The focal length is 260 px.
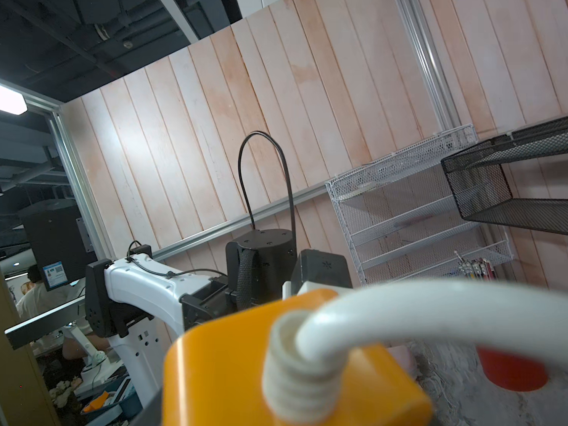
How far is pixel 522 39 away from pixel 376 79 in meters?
0.304

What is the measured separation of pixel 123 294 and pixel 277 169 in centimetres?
45.9

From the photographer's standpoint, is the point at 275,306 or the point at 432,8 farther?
the point at 432,8

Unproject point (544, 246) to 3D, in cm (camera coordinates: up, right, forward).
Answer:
(-6.8, 56.5, 54.8)

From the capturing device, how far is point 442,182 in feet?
2.088

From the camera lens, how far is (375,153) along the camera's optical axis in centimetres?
70.3

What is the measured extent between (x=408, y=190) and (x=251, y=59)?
0.542 meters

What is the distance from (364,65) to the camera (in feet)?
2.267

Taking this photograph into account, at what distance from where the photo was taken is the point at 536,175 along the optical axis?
506 millimetres

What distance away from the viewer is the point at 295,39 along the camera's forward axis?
70.2 centimetres

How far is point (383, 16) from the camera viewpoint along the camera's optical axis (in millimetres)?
678

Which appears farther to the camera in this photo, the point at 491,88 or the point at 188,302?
the point at 491,88

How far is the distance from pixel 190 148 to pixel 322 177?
15.38 inches

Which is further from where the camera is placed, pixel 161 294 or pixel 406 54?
pixel 406 54

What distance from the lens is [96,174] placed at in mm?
781

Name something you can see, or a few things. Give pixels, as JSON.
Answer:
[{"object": "white cord", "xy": [449, 309]}]

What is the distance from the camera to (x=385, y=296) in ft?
0.136

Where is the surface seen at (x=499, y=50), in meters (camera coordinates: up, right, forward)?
(0.300, 0.428, 0.497)
